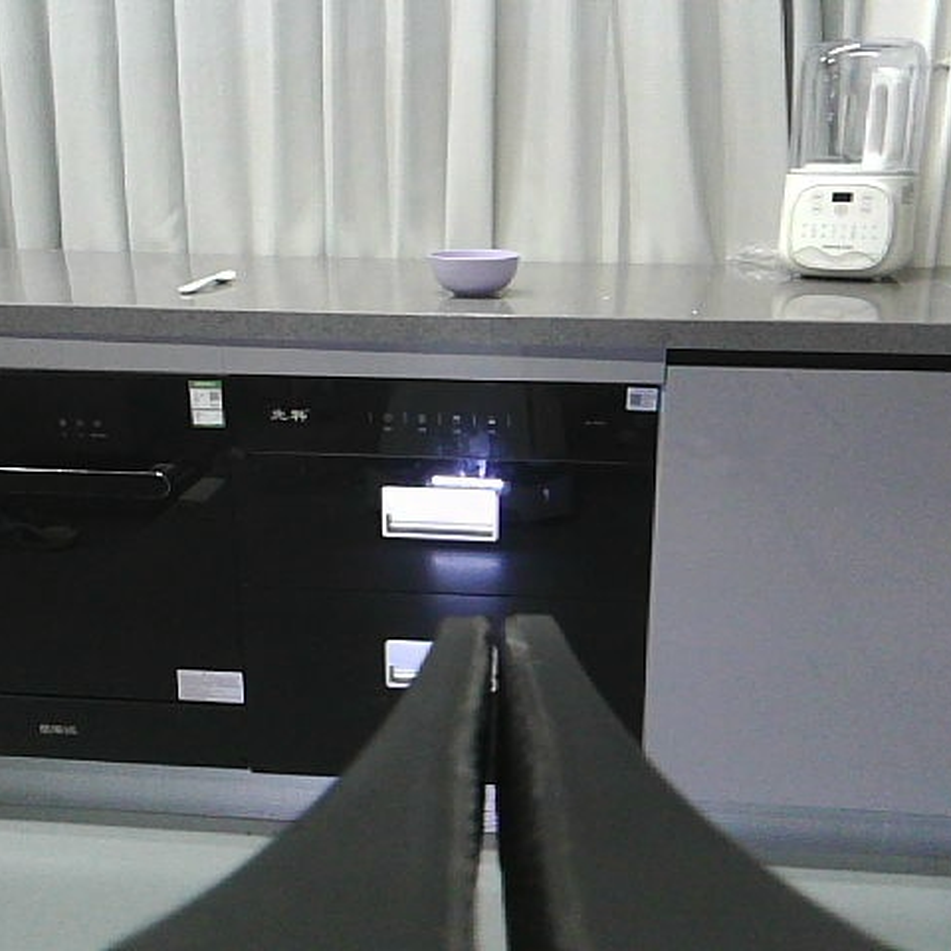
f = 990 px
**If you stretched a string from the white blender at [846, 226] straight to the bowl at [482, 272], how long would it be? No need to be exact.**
60 cm

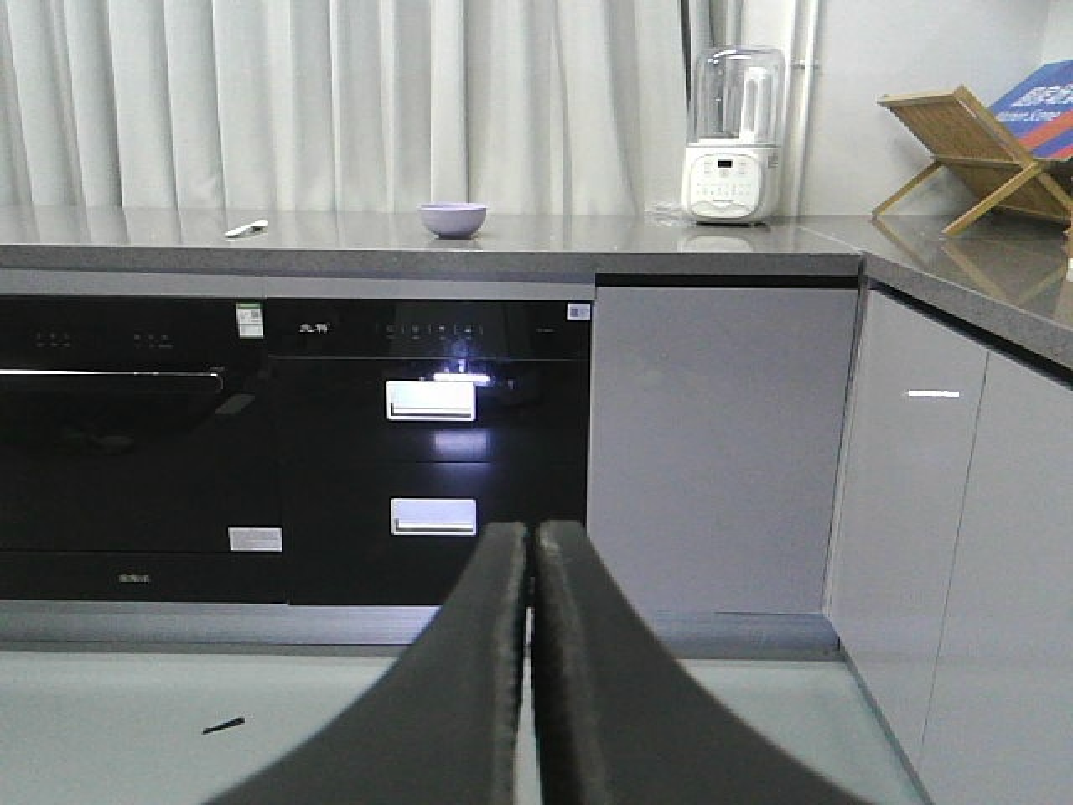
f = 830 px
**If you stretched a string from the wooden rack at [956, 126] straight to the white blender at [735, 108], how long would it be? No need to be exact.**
43 cm

